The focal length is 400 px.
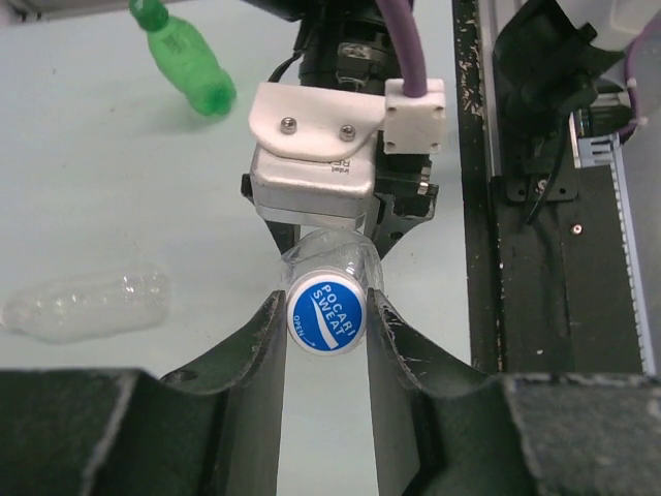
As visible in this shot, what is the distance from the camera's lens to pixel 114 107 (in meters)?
0.562

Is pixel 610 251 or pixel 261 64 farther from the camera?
pixel 261 64

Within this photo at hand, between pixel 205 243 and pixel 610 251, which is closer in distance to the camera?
pixel 610 251

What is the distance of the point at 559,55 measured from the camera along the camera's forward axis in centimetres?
31.0

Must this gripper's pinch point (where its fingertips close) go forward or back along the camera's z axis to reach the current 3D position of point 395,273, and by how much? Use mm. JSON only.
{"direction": "forward", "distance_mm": 285}

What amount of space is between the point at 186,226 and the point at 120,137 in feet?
0.574

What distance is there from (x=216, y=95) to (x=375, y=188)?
0.423m

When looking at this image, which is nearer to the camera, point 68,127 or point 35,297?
point 35,297

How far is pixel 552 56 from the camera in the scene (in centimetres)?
31.6

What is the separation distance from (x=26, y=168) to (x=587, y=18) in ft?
2.228

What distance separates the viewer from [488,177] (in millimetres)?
446

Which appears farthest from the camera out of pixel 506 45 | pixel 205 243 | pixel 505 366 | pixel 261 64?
pixel 261 64

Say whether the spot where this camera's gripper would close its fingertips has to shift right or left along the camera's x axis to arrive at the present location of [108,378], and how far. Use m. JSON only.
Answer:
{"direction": "left", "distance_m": 0.018}

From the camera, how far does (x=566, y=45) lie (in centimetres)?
30.5

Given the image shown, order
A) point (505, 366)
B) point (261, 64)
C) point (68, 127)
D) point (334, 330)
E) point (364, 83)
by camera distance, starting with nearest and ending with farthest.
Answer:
point (334, 330)
point (364, 83)
point (505, 366)
point (261, 64)
point (68, 127)

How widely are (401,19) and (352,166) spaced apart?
0.150ft

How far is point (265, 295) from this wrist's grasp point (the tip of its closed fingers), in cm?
31.6

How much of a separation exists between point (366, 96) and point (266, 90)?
0.035 m

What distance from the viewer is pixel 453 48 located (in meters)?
0.487

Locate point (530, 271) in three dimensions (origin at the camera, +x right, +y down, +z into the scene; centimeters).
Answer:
(19.8, 2.0, 40.5)

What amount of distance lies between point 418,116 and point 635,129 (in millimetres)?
423

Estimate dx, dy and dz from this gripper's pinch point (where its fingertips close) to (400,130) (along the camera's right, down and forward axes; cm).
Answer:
(2.3, -5.5, -2.3)

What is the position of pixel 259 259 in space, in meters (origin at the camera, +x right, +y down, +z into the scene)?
(-0.086, 0.010, 0.466)

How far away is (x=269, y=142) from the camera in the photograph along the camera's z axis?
13.3 cm

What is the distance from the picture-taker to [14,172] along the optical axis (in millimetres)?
567

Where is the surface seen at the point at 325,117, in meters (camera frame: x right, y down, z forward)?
(-0.003, -0.046, 0.137)

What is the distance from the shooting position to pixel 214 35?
0.560m
